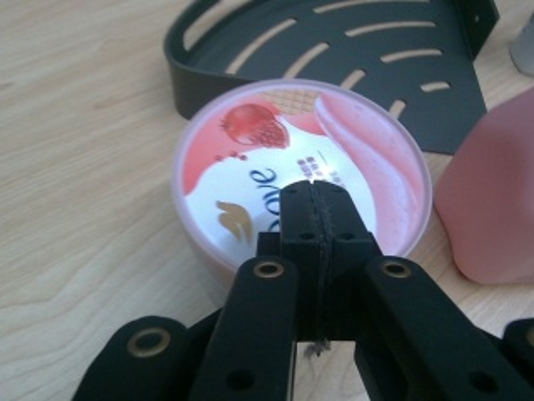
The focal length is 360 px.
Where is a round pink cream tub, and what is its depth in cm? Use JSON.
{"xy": [287, 131], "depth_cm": 14.9}
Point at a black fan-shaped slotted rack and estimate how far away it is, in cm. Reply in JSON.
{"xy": [392, 49], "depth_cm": 29.4}
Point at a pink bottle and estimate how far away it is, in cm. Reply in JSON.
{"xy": [533, 191], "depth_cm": 14.2}
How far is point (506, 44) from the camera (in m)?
0.314
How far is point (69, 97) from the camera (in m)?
0.243
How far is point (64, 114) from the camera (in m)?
0.235
